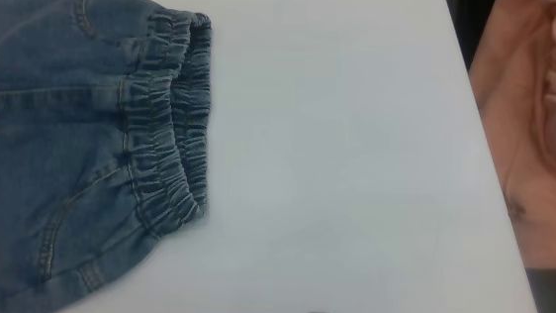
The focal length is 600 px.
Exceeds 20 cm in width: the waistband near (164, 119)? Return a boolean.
False
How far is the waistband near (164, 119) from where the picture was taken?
51.1 cm
